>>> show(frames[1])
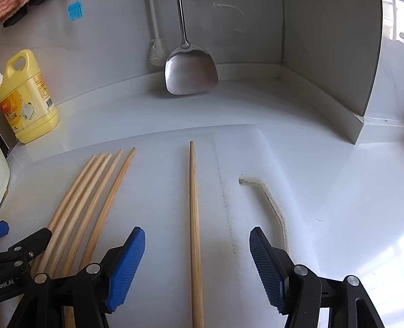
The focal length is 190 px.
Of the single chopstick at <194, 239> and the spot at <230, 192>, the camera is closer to the single chopstick at <194, 239>.
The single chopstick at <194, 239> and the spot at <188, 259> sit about 1.6 centimeters from each other.
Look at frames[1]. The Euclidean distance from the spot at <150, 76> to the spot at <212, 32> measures 16.3 centimeters.
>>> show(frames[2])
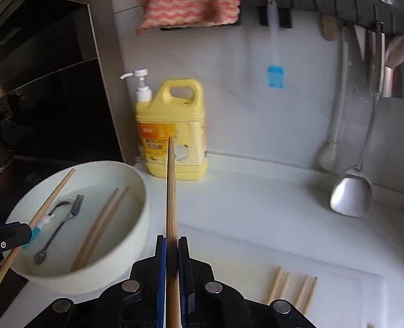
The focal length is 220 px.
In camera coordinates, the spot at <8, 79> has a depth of 48.8 centimeters.
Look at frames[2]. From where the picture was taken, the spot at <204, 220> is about 37.9 centimeters away.
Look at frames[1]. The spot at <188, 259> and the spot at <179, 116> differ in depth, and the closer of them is the spot at <188, 259>.
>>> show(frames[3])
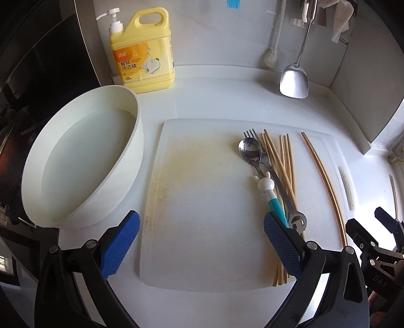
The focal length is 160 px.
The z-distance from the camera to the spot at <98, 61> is 26.1 centimeters.
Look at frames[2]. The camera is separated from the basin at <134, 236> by 26.3 centimeters.
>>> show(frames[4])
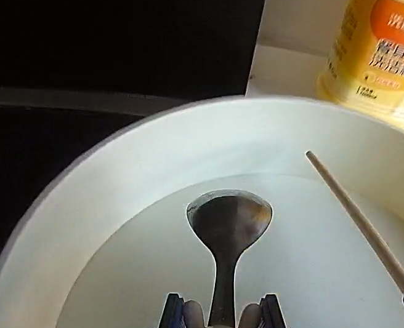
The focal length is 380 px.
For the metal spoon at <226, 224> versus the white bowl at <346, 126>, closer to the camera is the metal spoon.
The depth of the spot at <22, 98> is 31.8 centimeters.
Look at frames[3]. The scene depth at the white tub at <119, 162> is 15.0 centimeters.
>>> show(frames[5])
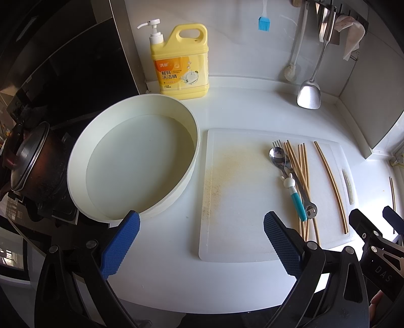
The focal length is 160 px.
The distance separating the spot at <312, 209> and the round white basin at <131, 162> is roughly 36.5 centimeters.
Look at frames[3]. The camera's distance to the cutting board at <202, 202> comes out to 19.7 centimeters.
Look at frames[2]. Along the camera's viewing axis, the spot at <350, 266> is 26.9 centimeters out.
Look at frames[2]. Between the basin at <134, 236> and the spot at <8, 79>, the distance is 72.4 centimeters.
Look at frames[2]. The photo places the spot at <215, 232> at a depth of 35.3 centimeters.
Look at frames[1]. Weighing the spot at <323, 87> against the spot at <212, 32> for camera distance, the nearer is the spot at <323, 87>.
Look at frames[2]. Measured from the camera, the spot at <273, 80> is 33.1 centimeters away.
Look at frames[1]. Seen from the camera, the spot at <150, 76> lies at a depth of 37.6 centimeters.
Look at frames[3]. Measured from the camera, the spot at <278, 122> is 28.9 centimeters away.
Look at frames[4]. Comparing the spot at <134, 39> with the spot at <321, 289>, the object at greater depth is the spot at <134, 39>.
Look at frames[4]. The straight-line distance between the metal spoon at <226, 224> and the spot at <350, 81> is 19.5 centimeters.
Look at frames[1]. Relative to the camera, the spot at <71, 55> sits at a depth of 30.6 centimeters.
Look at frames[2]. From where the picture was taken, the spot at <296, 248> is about 31.3 centimeters away.
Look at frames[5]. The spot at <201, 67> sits 32.4 centimeters from the camera.
